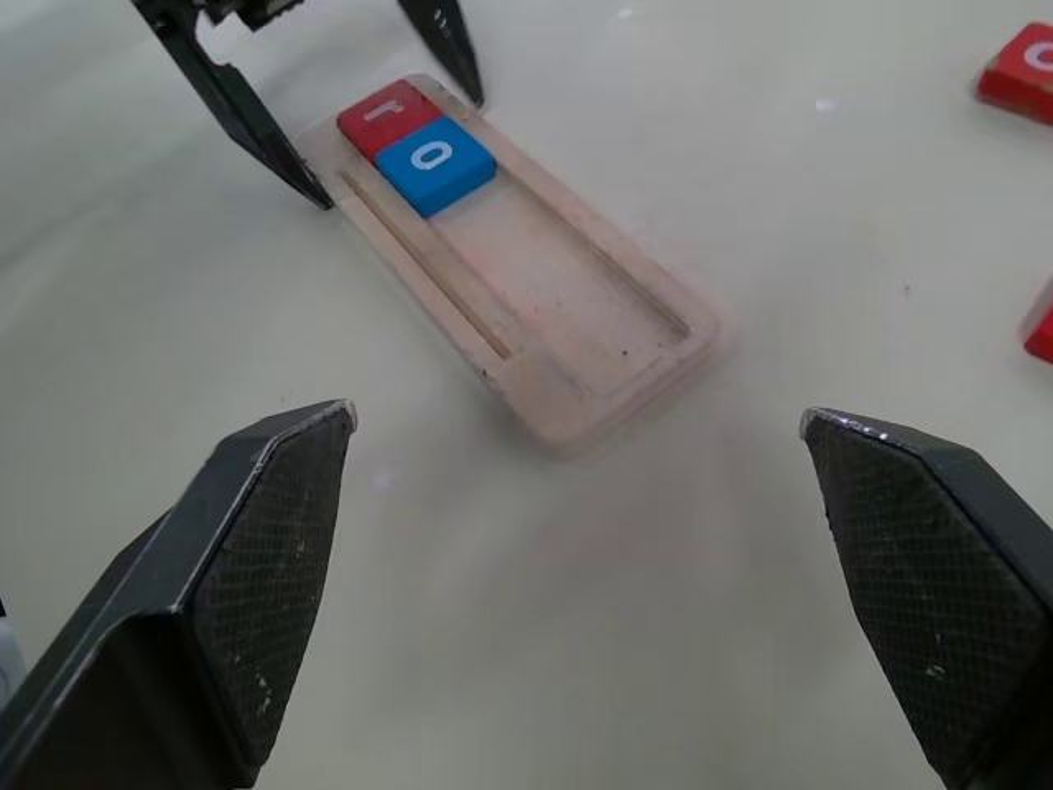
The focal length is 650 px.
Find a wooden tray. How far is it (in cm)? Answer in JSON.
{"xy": [571, 325], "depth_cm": 18.2}
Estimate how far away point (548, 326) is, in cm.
18.4
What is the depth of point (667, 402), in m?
0.163
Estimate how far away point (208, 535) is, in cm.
6.2
